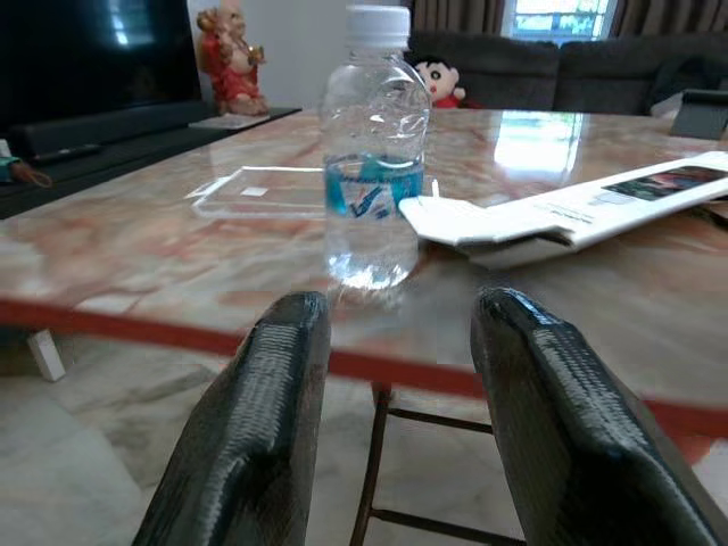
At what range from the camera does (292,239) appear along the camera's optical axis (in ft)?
1.145

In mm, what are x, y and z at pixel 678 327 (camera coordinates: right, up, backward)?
(161, -26, -237)

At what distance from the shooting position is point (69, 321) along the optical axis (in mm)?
273

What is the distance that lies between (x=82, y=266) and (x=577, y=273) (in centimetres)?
33.2

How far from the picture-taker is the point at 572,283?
0.913ft

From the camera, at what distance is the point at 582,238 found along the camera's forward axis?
0.817 ft

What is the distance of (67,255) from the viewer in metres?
0.331

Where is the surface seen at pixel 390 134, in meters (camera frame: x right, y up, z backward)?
(0.012, 0.074, -0.238)

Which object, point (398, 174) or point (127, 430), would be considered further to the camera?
point (127, 430)

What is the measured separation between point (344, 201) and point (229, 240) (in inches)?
5.23

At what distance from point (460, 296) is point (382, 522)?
0.805 meters

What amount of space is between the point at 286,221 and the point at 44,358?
119.6 centimetres

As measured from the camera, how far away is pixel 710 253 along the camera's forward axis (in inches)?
12.43

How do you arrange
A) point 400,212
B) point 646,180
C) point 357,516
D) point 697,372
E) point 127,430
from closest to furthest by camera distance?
1. point 697,372
2. point 400,212
3. point 646,180
4. point 357,516
5. point 127,430

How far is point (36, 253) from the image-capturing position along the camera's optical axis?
33.5 centimetres

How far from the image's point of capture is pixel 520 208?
0.933ft

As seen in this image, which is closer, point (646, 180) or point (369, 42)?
point (369, 42)

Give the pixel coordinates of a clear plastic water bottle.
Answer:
[374,155]
